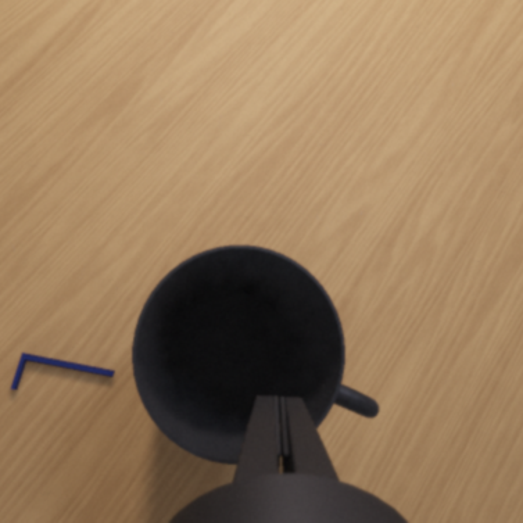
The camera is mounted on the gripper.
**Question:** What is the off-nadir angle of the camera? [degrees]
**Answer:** About 15°

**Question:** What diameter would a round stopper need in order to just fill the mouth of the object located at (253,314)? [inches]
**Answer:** About 4 inches

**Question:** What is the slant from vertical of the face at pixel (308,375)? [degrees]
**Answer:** About 3°

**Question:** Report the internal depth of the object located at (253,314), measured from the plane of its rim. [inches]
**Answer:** About 4 inches

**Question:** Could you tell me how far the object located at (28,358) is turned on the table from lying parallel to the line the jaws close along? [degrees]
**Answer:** About 8°

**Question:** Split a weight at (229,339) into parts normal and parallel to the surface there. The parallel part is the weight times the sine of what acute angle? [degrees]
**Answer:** About 0°

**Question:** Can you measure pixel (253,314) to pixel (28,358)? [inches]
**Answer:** About 6 inches

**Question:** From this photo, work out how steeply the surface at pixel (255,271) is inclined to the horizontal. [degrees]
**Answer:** About 87°

